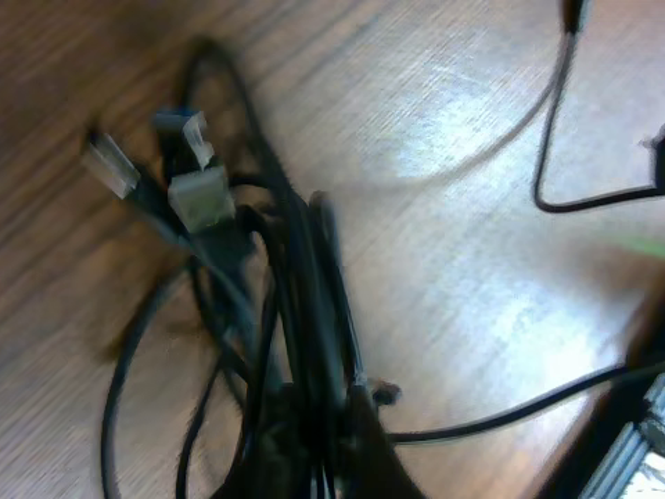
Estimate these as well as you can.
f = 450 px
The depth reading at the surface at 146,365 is 15.5 cm.
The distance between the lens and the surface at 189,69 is 14.1 cm.
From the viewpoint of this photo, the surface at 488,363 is 24.9 cm away.
